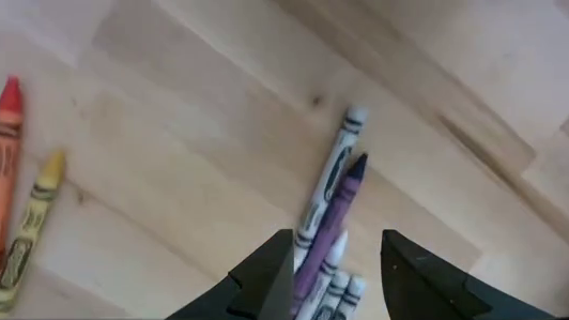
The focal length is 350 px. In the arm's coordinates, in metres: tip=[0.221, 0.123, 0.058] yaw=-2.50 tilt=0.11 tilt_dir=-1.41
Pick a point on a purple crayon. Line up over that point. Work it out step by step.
Purple crayon: at (340, 202)
Spot straight below the gripper: (326, 195)
Gap right in the picture ≈ 0.006 m
Gap up in the picture ≈ -0.003 m
Picture right, in the arm's axes = (cos(yaw), sin(yaw)) = (cos(-2.50), sin(-2.50)) = (-0.801, -0.598)
Picture up, in the arm's axes = (-sin(yaw), cos(yaw)) = (0.598, -0.801)
Move = gap right × picture right + gap up × picture up = 0.006 × (-0.801, -0.598) + (-0.003) × (0.598, -0.801) = (-0.007, -0.001) m
Goal = tip + move = (0.221, 0.123) + (-0.007, -0.001) = (0.214, 0.122) m
Length of the move = √((-0.007)² + (-0.001)²) = 0.007 m
Lined up already (within 0.02 m)? 0.007 < 0.02, so yes
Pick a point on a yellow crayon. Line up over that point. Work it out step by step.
Yellow crayon: at (43, 193)
Spot straight below the gripper: (326, 195)
Gap right in the picture ≈ -0.131 m
Gap up in the picture ≈ 0.005 m
Picture right, in the arm's axes = (cos(yaw), sin(yaw)) = (cos(-2.50), sin(-2.50)) = (-0.801, -0.598)
Picture up, in the arm's axes = (-sin(yaw), cos(yaw)) = (0.598, -0.801)
Move = gap right × picture right + gap up × picture up = -0.131 × (-0.801, -0.598) + 0.005 × (0.598, -0.801) = (0.108, 0.074) m
Goal = tip + move = (0.221, 0.123) + (0.108, 0.074) = (0.329, 0.197) m
Length of the move = √(0.108² + 0.074²) = 0.131 m
Lined up already (within 0.02 m)? 0.131 ≥ 0.02, so no
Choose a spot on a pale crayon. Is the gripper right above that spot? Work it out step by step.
Pale crayon: at (357, 112)
Spot straight below the gripper: (326, 195)
Gap right in the picture ≈ 0.014 m
Gap up in the picture ≈ 0.039 m
Picture right, in the arm's axes = (cos(yaw), sin(yaw)) = (cos(-2.50), sin(-2.50)) = (-0.801, -0.598)
Picture up, in the arm's axes = (-sin(yaw), cos(yaw)) = (0.598, -0.801)
Move = gap right × picture right + gap up × picture up = 0.014 × (-0.801, -0.598) + 0.039 × (0.598, -0.801) = (0.012, -0.040) m
Goal = tip + move = (0.221, 0.123) + (0.012, -0.040) = (0.233, 0.083) m
Length of the move = √(0.012² + (-0.040)²) = 0.042 m
Lined up (within 0.02 m)? 0.042 ≥ 0.02, so no
